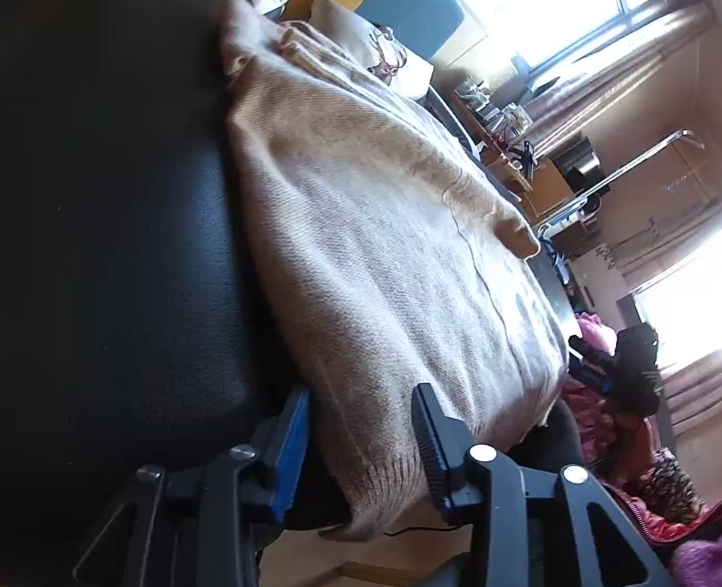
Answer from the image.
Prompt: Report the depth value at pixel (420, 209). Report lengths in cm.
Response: 25.5 cm

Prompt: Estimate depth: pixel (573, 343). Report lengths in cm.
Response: 34.7 cm

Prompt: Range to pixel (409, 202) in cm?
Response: 24.6 cm

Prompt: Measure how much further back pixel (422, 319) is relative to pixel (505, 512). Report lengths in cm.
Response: 12.7 cm

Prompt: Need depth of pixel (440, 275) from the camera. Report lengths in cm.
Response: 22.1 cm

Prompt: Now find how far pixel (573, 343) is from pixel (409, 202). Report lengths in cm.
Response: 28.8 cm

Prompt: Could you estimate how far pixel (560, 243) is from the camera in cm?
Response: 263.2 cm

